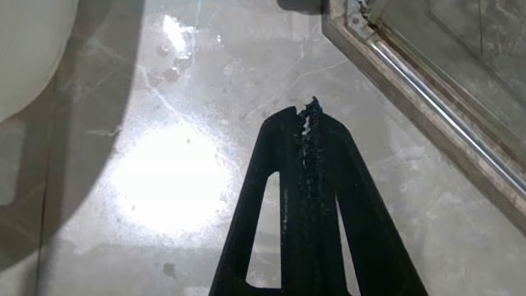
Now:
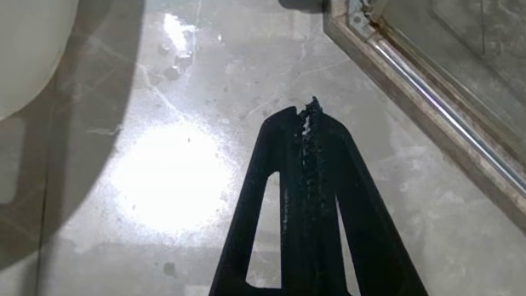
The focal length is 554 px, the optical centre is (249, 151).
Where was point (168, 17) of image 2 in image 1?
[167, 18]
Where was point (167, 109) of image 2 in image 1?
[166, 110]
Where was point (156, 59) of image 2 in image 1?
[155, 60]
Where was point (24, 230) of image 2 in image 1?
[24, 232]
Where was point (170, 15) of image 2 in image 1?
[169, 17]
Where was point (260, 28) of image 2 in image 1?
[259, 29]
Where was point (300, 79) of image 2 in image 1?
[299, 80]
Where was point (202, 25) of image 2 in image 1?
[202, 27]
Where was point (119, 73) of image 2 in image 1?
[119, 74]
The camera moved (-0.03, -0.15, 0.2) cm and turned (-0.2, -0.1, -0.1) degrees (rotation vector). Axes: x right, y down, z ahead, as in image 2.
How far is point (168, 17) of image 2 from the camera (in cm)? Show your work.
Match in image 1: (167, 18)
Lens distortion: small
With the camera's turn undone = (167, 18) rotated by (0.2, 0.1, 0.1) degrees = (168, 16)
Shift in y = 16 - 17 = -1 px, too small to triangulate
Depth by eye ≈ 68.5 cm
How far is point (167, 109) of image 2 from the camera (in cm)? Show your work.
Match in image 1: (166, 110)
Lens distortion: small
With the camera's turn undone = (166, 110) rotated by (0.2, 0.1, 0.1) degrees = (167, 108)
Shift in y = 108 - 109 = -1 px, too small to triangulate
Depth by eye ≈ 66.0 cm
